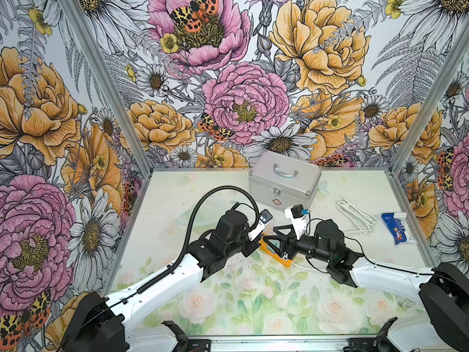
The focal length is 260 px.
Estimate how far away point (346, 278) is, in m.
0.644
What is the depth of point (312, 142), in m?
1.160
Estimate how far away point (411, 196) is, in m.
1.161
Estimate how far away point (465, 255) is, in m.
0.855
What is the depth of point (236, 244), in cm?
66.0
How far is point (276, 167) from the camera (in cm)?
102.2
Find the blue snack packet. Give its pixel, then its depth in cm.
(396, 226), 99.7 cm
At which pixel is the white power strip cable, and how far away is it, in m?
(364, 222), 1.031 m
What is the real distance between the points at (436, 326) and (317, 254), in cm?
29.8
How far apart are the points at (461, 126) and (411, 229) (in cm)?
41.5
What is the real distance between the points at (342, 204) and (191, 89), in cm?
74.7
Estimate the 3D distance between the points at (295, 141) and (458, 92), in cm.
59.7
